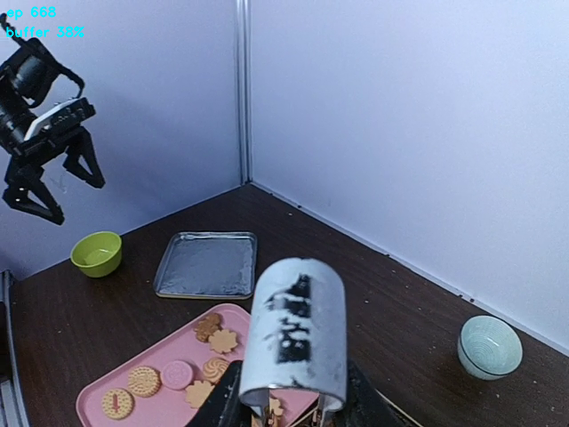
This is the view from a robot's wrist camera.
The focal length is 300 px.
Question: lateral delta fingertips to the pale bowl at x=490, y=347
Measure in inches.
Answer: right by 12.4

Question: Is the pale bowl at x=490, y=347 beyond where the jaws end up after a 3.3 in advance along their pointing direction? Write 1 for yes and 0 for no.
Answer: 1

